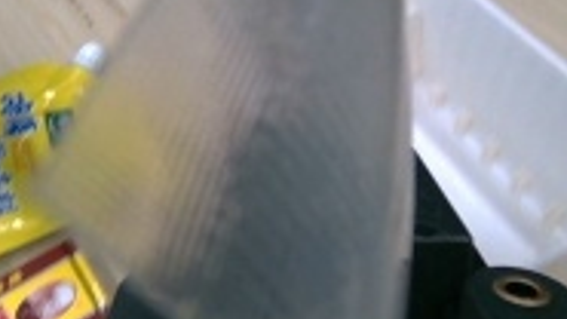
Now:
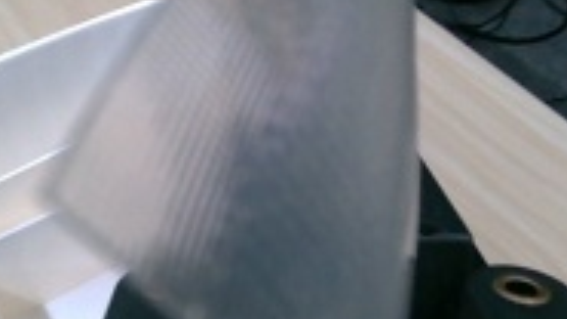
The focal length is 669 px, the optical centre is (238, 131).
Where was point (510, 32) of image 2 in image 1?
out of view
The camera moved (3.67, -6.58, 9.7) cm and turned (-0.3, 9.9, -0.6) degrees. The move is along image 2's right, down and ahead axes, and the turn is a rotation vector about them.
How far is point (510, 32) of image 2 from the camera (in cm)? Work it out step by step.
Same point in image 1: out of view, so can't triangulate
Depth by eye ≈ 142.0 cm
